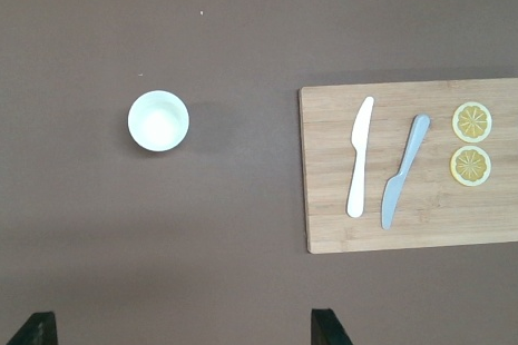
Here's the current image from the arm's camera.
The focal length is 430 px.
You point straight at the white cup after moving 6 cm left and 7 cm up.
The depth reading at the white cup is 57 cm.
